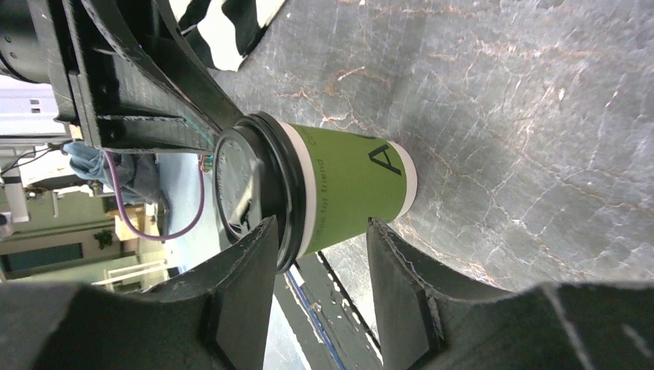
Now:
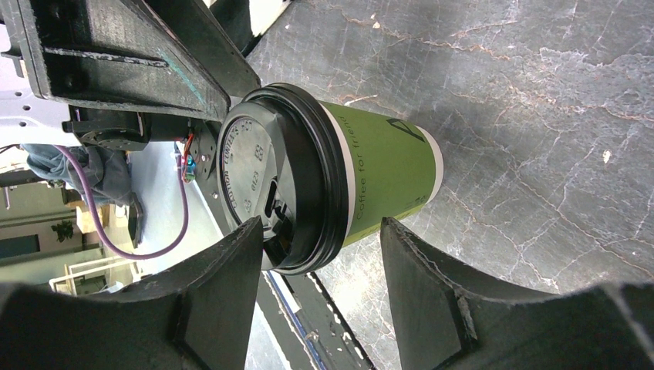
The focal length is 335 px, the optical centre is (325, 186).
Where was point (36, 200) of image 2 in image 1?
[80, 209]
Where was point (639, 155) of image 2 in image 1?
[589, 87]
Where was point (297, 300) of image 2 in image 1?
[301, 273]
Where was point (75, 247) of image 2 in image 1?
[114, 254]
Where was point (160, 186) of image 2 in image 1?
[184, 181]
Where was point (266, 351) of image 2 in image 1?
[276, 327]
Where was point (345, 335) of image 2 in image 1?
[343, 302]
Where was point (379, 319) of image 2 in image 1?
hidden
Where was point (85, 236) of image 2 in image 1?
[122, 243]
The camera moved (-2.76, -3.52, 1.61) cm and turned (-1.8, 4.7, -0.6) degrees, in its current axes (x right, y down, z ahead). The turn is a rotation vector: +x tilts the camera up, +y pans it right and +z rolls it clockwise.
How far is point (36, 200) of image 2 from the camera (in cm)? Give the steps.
Match in image 1: (80, 209)
Lens distortion: small
With the camera's turn undone = (80, 209) rotated by (1.8, -4.7, 0.6) degrees = (35, 197)
Disparity in y = 197 - 200 = -3 px, too small to triangulate
Depth by eye ≈ 461.0 cm
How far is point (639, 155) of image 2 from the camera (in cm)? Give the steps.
Match in image 1: (589, 87)
Lens distortion: small
With the camera's turn undone = (589, 87) rotated by (1.8, -4.7, 0.6) degrees = (550, 84)
Disparity in x = 550 - 639 = -89 px
Pixels from centre = 550 - 325 = 225 px
Depth = (focal length × move right - pixels from centre × move ahead) / disparity = (335 × (-2.76) - 225 × 1.61) / (-89) = (-924.6 - 362.25) / (-89) = -1286.85 / (-89) = 14.5 cm
